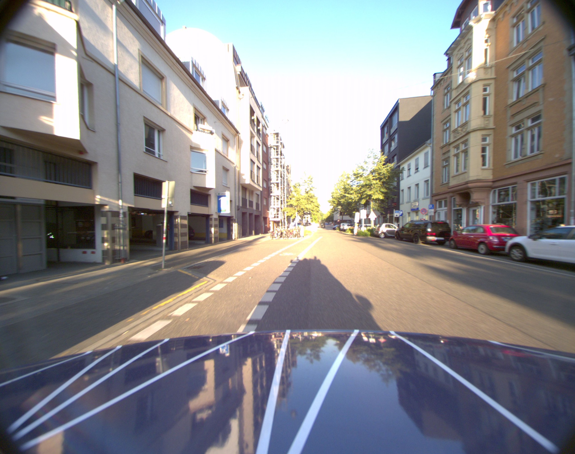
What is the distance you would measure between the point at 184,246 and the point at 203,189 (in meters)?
4.05

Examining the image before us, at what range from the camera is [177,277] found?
6.76 m

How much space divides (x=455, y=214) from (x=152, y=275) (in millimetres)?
23196

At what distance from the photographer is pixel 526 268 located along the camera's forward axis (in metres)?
7.74

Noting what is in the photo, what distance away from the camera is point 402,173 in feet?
96.1

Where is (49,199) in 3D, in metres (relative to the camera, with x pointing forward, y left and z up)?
(6.10, 7.22, 0.90)

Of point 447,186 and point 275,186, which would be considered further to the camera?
point 275,186

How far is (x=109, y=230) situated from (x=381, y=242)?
1712 cm

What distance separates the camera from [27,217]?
652 cm

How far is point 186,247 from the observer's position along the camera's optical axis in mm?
12151

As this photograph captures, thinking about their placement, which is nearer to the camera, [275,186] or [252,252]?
[252,252]

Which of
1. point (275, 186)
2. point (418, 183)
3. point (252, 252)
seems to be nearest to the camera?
point (252, 252)

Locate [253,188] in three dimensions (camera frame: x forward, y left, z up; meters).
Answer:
(23.37, 4.04, 4.77)

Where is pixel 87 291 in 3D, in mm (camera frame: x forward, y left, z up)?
(5278, 5263, -1618)

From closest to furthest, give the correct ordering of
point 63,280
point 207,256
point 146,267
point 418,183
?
point 63,280 < point 146,267 < point 207,256 < point 418,183

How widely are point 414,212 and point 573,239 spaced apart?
20136 millimetres

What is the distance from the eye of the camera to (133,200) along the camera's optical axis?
896 cm

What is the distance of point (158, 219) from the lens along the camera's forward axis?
1648 cm

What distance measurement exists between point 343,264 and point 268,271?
3.15 meters

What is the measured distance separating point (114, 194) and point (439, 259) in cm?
1405

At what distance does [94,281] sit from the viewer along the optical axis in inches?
242

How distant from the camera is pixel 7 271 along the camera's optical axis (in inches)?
242

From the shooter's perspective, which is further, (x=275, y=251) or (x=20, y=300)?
(x=275, y=251)
